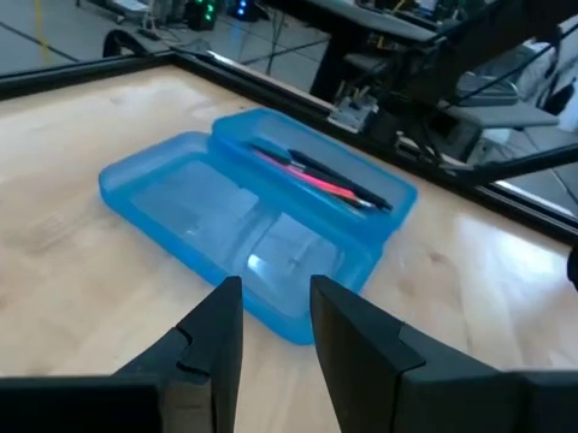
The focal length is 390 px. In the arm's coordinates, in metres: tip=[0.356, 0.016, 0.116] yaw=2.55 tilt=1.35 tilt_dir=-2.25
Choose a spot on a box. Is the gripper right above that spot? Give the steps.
Box: pixel (252, 217)
Going straight down, the gripper lands: below the picture
Gap right in the picture: about 0.043 m
Gap up in the picture: about 0.219 m
Picture right, in the arm's axes = (cos(yaw), sin(yaw)) = (cos(2.55), sin(2.55)) = (-0.830, 0.558)
Picture up, in the arm's axes = (-sin(yaw), cos(yaw)) = (-0.558, -0.830)
Move = gap right * picture right + gap up * picture up = 0.043 * (-0.830, 0.558) + 0.219 * (-0.558, -0.830) = (-0.158, -0.158) m
Goal = tip + move = (0.356, 0.016) + (-0.158, -0.158) = (0.198, -0.142) m
Length of the move = sqrt((-0.158)^2 + (-0.158)^2) = 0.223 m
Lined up (within 0.02 m)? 0.223 >= 0.02, so no
